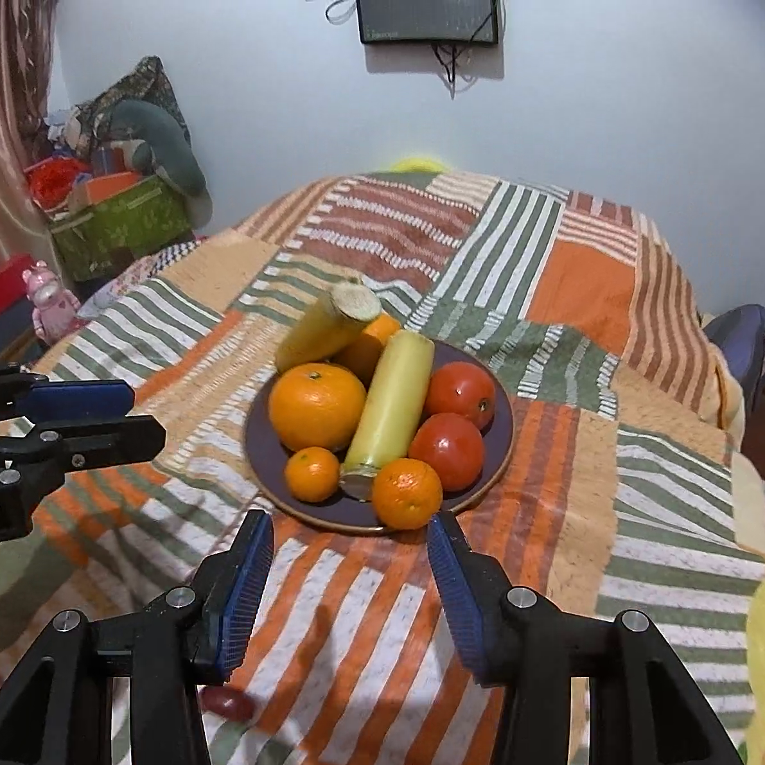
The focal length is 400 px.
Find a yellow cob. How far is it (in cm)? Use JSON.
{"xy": [389, 421], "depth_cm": 23.7}
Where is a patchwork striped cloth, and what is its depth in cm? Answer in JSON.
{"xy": [628, 497], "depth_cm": 20.7}
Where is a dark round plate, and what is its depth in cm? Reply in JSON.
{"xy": [346, 514], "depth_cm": 23.0}
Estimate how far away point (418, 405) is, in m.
0.24
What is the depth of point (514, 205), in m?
0.47
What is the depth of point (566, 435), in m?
0.26
